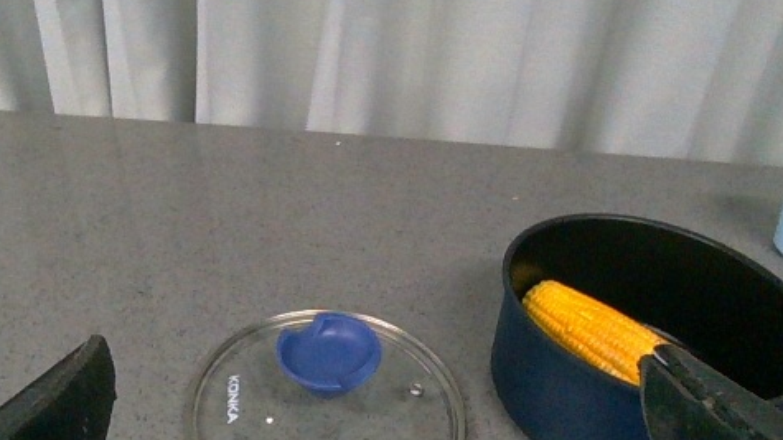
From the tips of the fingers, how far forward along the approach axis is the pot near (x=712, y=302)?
263 mm
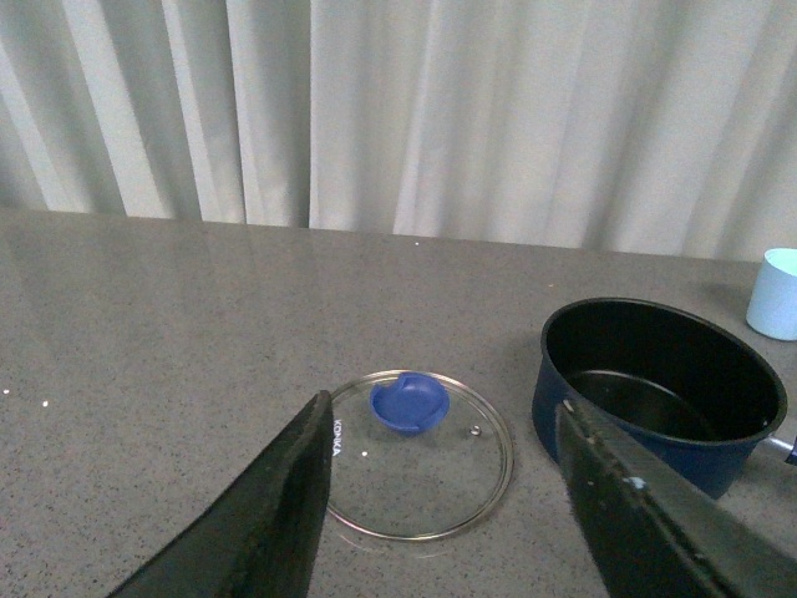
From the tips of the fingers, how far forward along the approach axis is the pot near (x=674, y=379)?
277 mm
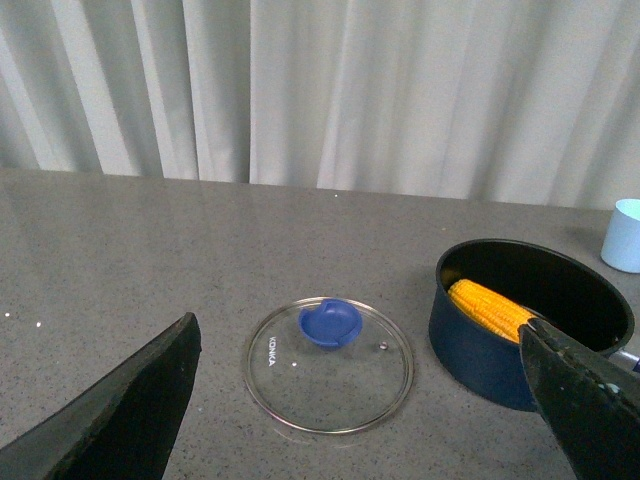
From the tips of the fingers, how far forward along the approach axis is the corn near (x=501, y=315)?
215 mm
